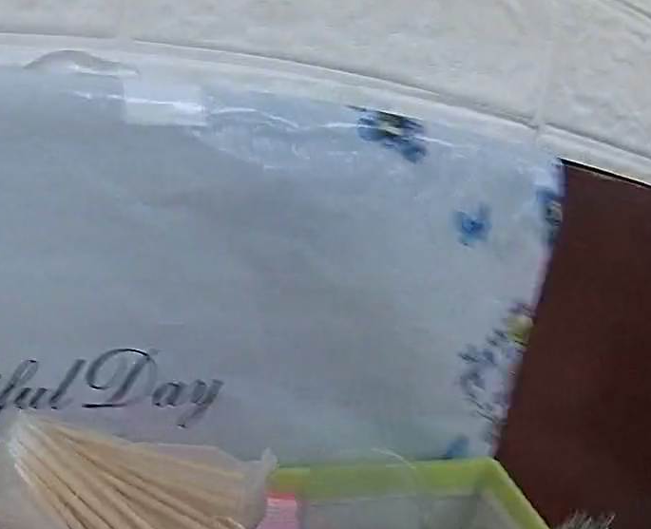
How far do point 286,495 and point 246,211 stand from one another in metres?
0.13

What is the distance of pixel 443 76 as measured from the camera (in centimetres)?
30.9

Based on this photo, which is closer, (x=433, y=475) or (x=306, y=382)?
(x=306, y=382)

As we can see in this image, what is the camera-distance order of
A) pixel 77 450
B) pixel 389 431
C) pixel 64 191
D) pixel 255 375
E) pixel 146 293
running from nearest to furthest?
pixel 77 450 → pixel 64 191 → pixel 146 293 → pixel 255 375 → pixel 389 431

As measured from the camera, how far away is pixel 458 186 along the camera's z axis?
30.1 centimetres

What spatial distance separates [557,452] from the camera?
38.6 cm

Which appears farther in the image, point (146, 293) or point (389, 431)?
point (389, 431)

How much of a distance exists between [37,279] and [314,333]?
11.5 centimetres

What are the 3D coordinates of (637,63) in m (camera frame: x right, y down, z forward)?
(0.174, -0.114, 0.352)

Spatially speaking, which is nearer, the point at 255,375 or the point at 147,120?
the point at 147,120

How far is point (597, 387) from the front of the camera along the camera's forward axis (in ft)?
1.25

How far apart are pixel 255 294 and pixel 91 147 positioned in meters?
0.09

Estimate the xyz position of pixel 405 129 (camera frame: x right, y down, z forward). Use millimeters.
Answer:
(34, -55, 286)

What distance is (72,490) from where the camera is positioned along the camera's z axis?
13.7 cm

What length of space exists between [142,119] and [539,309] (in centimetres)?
21.1

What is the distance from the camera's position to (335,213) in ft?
0.92

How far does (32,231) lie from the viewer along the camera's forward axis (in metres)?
0.23

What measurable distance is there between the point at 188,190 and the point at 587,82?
218 mm

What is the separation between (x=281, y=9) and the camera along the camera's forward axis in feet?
0.89

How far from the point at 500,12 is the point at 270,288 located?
16.9cm

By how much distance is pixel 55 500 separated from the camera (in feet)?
0.44

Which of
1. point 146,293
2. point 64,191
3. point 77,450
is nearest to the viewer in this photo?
point 77,450

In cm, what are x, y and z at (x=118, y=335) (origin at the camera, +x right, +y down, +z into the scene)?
(-7.9, 2.7, 26.0)
